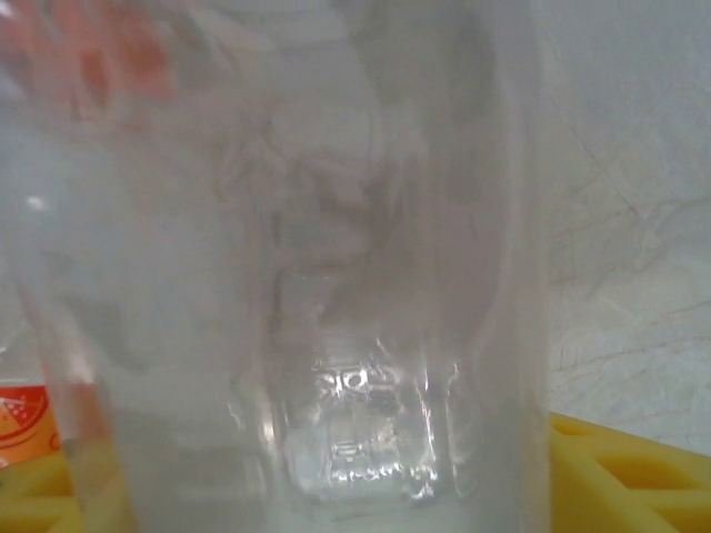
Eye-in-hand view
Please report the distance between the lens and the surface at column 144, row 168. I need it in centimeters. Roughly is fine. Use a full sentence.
The depth of the surface at column 144, row 168 is 12 cm.
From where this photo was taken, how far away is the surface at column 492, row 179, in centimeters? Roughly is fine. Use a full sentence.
Measured from the camera, the surface at column 492, row 179 is 12 cm away.
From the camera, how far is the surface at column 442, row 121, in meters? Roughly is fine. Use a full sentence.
The surface at column 442, row 121 sits 0.12 m from the camera.
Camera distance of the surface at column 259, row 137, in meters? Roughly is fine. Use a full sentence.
The surface at column 259, row 137 appears at a camera distance of 0.12 m.
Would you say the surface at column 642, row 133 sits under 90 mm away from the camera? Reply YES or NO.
NO
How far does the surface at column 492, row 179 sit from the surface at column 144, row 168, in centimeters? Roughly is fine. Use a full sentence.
The 3D distance between the surface at column 144, row 168 and the surface at column 492, row 179 comes to 10 cm.
